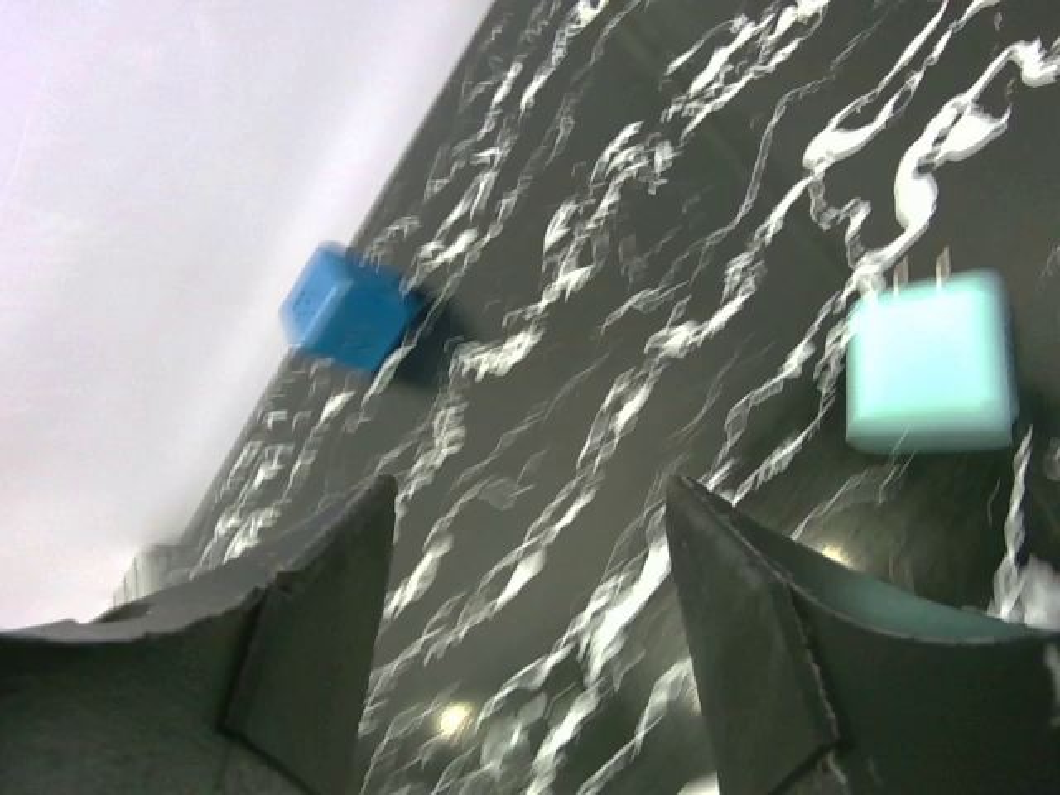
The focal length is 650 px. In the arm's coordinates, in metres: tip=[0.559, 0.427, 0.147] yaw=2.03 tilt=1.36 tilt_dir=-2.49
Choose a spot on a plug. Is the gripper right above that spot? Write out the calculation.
Plug: pixel (928, 386)
Where the gripper would land: (775, 566)
Gap right in the image ≈ 0.069 m
Gap up in the image ≈ 0.042 m
Image right, in the arm's axes = (cos(yaw), sin(yaw)) = (cos(2.03), sin(2.03)) = (-0.443, 0.896)
Image up, in the arm's axes = (-sin(yaw), cos(yaw)) = (-0.896, -0.443)
Move = gap right × image right + gap up × image up = 0.069 × (-0.443, 0.896) + 0.042 × (-0.896, -0.443) = (-0.068, 0.043) m
Goal = tip + move = (0.559, 0.427) + (-0.068, 0.043) = (0.491, 0.470) m
Distance to move = √((-0.068)² + 0.043²) = 0.080 m
Lined up (within 0.02 m)? 0.080 ≥ 0.02, so no
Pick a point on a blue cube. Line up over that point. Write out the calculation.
Blue cube: pixel (345, 308)
Where the gripper would land: (775, 566)
Gap right in the image ≈ -0.235 m
Gap up in the image ≈ 0.186 m
Image right, in the arm's axes = (cos(yaw), sin(yaw)) = (cos(2.03), sin(2.03)) = (-0.443, 0.896)
Image up, in the arm's axes = (-sin(yaw), cos(yaw)) = (-0.896, -0.443)
Move = gap right × image right + gap up × image up = -0.235 × (-0.443, 0.896) + 0.186 × (-0.896, -0.443) = (-0.063, -0.293) m
Goal = tip + move = (0.559, 0.427) + (-0.063, -0.293) = (0.496, 0.134) m
Distance to move = √((-0.063)² + (-0.293)²) = 0.300 m
Lined up before moving (within 0.02 m)? 0.300 ≥ 0.02, so no
